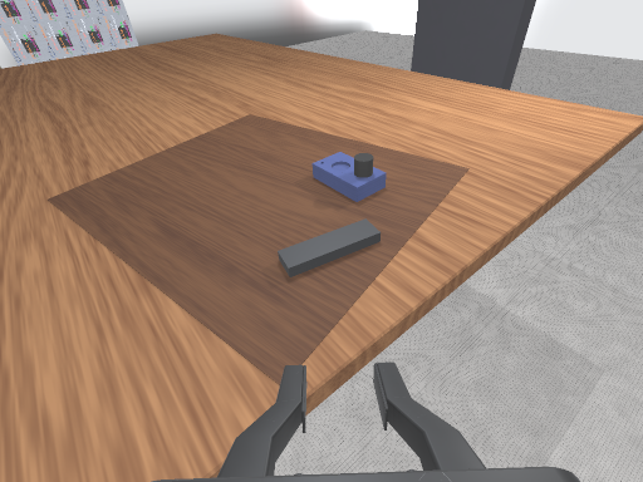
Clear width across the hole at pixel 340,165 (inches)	1 inch
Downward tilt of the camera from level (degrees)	40°
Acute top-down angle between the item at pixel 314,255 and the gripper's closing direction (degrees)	26°
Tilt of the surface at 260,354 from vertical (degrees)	90°
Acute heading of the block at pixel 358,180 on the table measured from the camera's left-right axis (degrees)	51°
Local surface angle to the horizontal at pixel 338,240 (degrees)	1°
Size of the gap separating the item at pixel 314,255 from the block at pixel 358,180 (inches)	2 inches
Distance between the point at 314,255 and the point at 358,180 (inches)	6 inches
